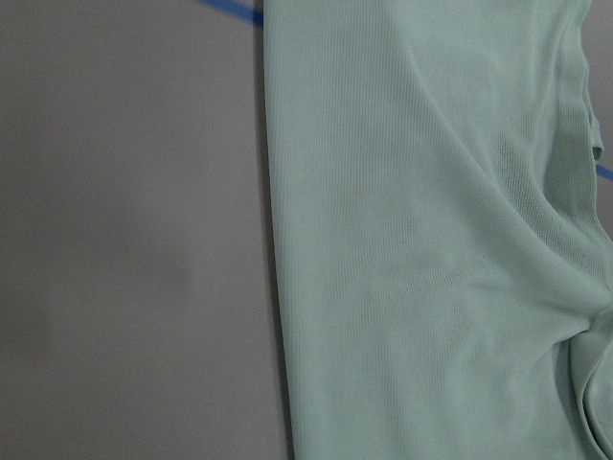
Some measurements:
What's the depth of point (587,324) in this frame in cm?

39.7 centimeters

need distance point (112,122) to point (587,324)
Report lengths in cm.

41.3 centimeters

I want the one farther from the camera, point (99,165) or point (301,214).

point (301,214)

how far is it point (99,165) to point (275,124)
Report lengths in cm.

9.7 centimeters

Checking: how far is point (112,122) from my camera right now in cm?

21.7 centimeters

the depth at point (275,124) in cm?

25.6 centimeters

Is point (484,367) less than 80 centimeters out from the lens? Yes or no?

yes

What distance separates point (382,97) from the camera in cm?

29.0 centimeters

